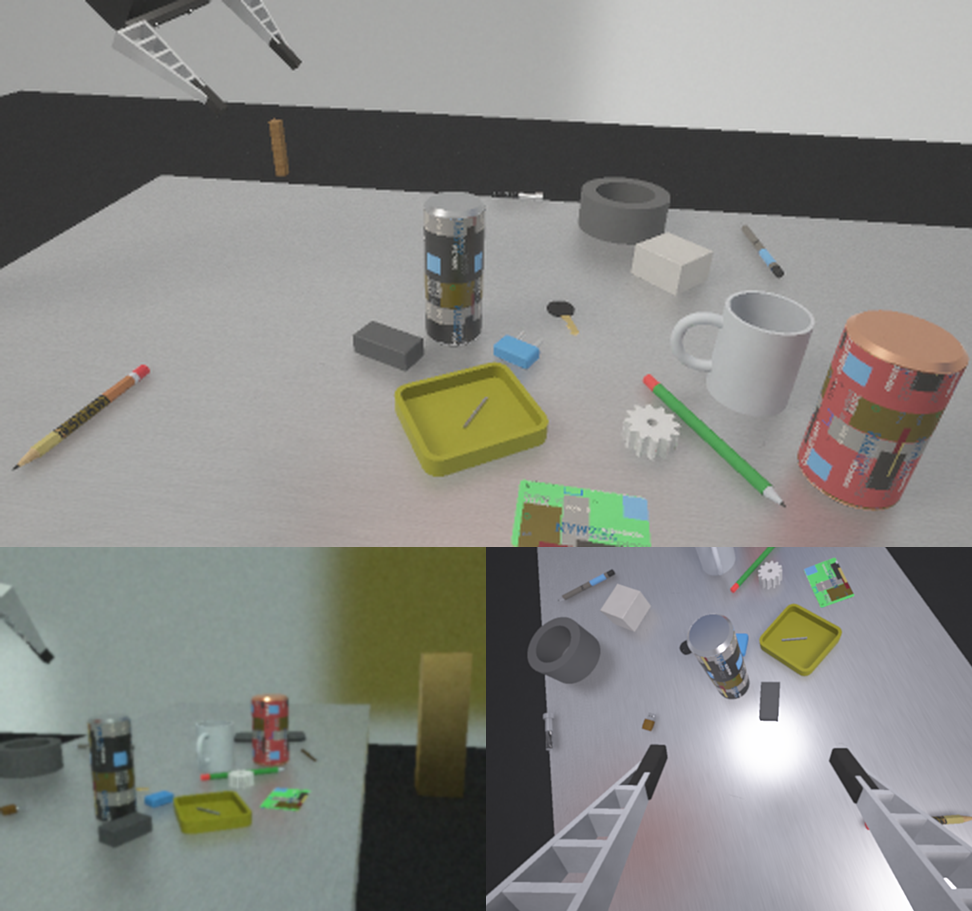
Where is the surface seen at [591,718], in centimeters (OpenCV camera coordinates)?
(-25.0, -2.0, 41.6)

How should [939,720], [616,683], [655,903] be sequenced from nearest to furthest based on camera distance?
[939,720] < [655,903] < [616,683]

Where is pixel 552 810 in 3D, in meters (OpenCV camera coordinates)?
(-1.122, 0.515, 1.459)

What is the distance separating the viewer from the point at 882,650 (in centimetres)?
32.9

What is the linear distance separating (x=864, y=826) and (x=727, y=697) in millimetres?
252

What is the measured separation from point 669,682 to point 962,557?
1877 mm

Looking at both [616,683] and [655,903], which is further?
[616,683]

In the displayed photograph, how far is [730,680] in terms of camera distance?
11.66 inches

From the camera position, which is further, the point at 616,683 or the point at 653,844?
the point at 616,683

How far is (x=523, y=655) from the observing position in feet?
6.116

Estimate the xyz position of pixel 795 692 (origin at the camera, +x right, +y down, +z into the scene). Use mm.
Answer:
(101, -57, 343)

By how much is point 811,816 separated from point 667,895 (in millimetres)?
226

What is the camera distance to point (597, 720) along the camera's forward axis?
0.412 m

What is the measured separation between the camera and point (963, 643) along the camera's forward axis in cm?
115.4

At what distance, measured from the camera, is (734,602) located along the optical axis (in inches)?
16.00

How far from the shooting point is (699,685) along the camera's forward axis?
0.382m

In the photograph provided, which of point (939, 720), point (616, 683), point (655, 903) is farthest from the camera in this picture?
point (616, 683)

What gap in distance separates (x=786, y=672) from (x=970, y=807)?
0.278m

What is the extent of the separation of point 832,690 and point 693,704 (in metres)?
0.216

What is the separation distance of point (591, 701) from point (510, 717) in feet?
6.258

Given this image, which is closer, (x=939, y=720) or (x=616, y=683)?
(x=939, y=720)

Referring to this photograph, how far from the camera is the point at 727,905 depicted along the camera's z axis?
29.6 centimetres

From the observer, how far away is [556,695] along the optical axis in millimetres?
447
